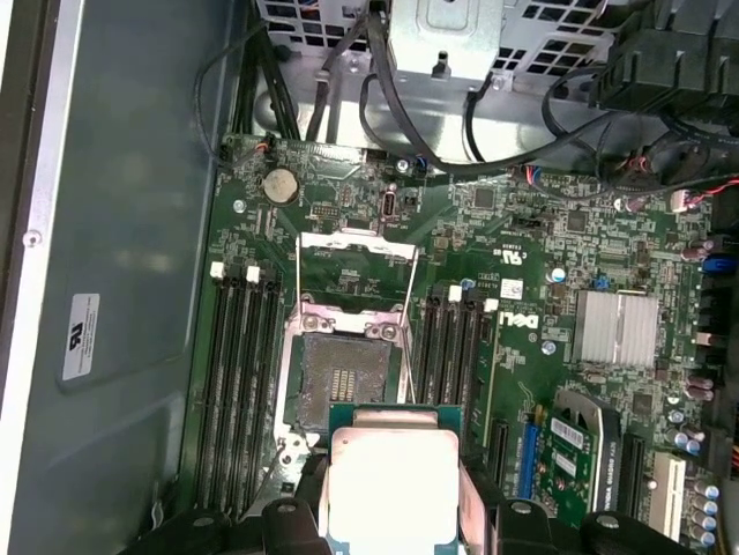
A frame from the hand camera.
1. Guess how far the surface at (420, 112) is from the lens.
~29.5 centimeters.
2. is the surface at (417, 400) nearer to camera compared to the surface at (102, 139)
No.
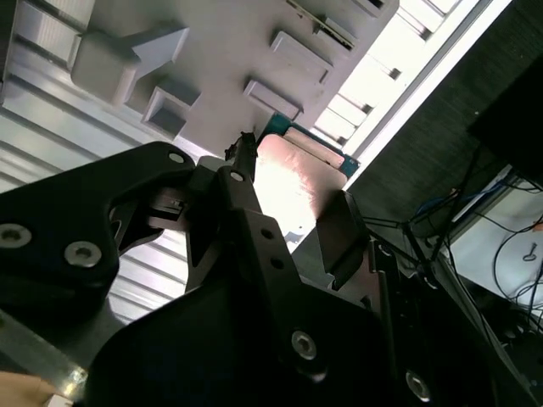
3. Guess how far the surface at (143, 314) is from the lens.
~49.7 centimeters.
4. is the surface at (497, 279) nearer to camera compared to the surface at (429, 110)
No.
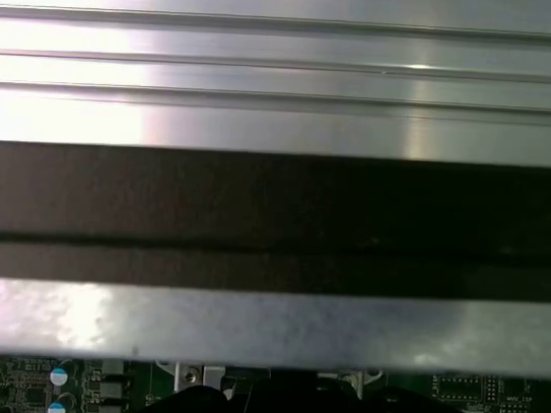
5. Guess how far the surface at (18, 2) is from the lens.
~19.9 centimeters.
6. is the surface at (488, 133) nearer to camera compared to the surface at (89, 406)
No.
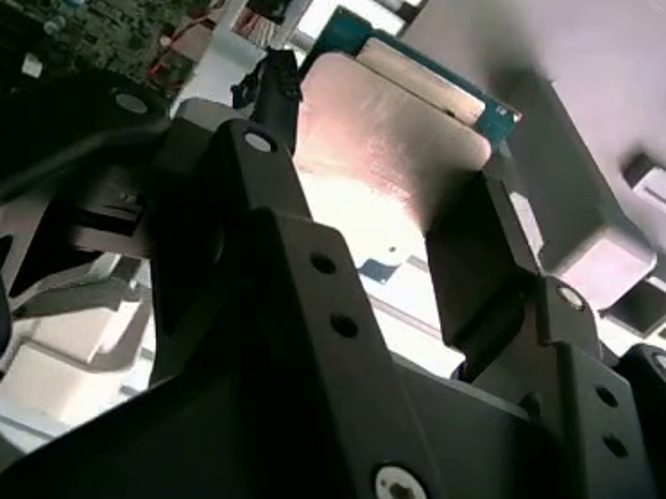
7. Guess how far the surface at (418, 102) is from the lens.
~14.2 centimeters.
8. is the surface at (579, 45) nearer to camera compared to the surface at (142, 92)
No.
